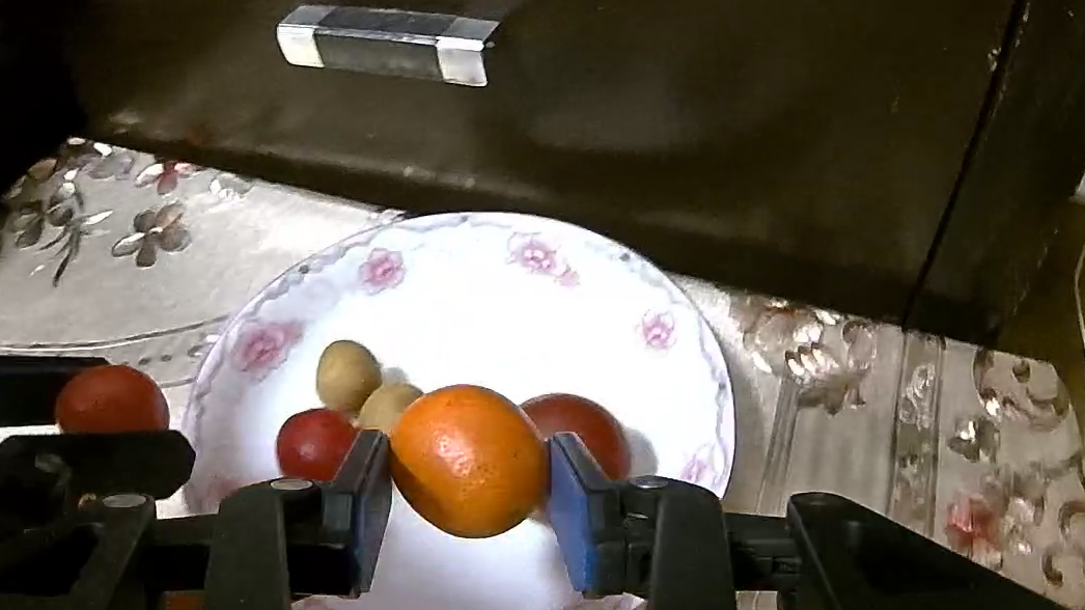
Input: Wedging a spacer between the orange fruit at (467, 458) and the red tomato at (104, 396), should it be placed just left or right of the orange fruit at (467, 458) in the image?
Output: left
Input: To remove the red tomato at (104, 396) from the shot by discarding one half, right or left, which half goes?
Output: left
